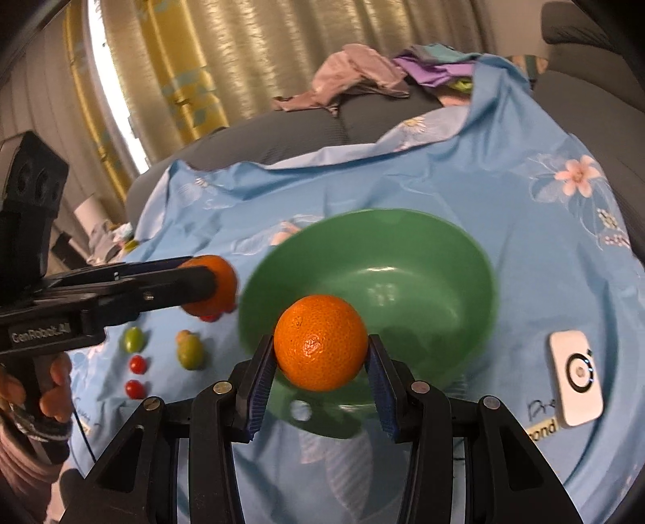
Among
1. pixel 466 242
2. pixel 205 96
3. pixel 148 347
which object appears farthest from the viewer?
pixel 205 96

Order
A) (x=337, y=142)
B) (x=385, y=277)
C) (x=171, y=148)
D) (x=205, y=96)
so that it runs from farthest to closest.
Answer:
(x=171, y=148), (x=205, y=96), (x=337, y=142), (x=385, y=277)

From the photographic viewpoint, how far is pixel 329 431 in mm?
117

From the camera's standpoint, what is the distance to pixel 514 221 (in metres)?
0.297

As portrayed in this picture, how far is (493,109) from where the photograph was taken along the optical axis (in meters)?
0.374

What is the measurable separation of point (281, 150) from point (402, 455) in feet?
2.122

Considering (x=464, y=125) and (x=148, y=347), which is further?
(x=464, y=125)

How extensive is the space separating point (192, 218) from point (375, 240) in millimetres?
531

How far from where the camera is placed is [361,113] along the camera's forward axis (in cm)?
52.5

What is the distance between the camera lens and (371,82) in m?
0.468

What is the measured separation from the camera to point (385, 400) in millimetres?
76

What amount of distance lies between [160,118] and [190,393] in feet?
3.917

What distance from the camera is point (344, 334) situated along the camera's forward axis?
0.319ft

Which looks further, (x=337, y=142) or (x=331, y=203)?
(x=337, y=142)

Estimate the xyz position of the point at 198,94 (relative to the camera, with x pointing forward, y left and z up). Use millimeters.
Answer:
(767, 535, 790)

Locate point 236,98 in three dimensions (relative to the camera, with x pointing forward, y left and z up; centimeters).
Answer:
(81.1, 35.9, 75.3)

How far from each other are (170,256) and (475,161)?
72.9cm

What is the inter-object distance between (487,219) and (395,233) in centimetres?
19.5

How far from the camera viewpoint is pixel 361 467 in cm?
14.3

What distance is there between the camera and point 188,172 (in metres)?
0.575

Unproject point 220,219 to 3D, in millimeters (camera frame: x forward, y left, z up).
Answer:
(548, 239, 136)

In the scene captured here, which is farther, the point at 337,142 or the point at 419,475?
the point at 337,142

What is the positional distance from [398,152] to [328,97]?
0.231 meters
